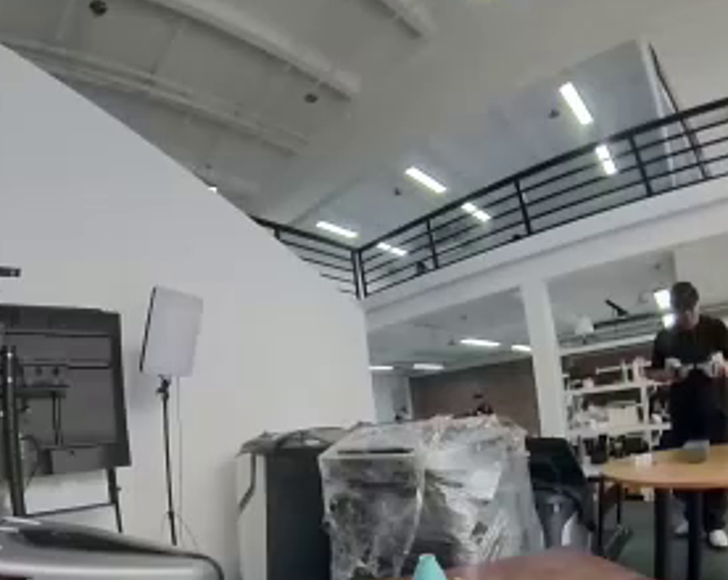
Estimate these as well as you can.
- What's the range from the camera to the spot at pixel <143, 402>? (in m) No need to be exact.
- Approximately 1.60 m
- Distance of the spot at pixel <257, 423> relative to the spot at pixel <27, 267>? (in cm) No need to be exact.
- Approximately 140 cm
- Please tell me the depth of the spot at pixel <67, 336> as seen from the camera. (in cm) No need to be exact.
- Approximately 137 cm
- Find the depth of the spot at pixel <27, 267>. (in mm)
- Approximately 1412 mm
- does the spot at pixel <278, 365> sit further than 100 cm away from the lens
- Yes
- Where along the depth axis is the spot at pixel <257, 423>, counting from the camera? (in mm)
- Approximately 2084 mm
